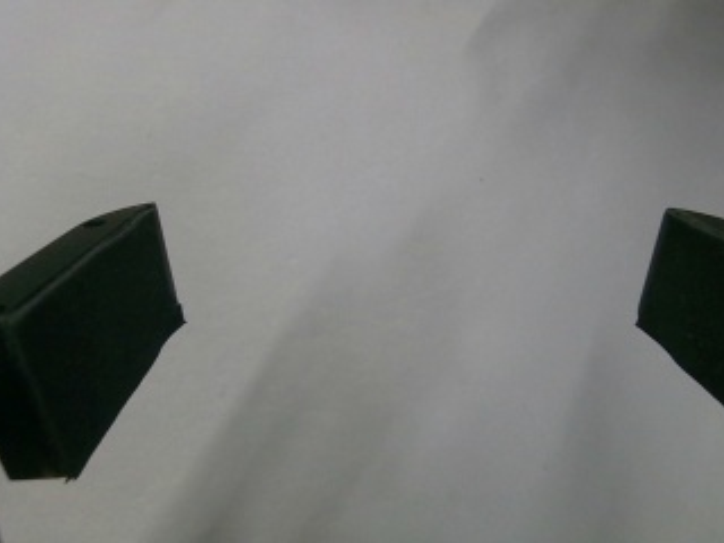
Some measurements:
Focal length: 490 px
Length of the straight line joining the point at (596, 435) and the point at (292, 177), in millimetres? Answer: 127 millimetres
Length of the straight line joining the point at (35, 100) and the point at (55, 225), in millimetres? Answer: 51 millimetres
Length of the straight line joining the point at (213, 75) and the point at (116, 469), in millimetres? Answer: 136 millimetres
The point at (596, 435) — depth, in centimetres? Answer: 14.4 centimetres
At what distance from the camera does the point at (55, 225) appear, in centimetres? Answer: 15.8 centimetres
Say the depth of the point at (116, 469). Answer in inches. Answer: 5.2 inches
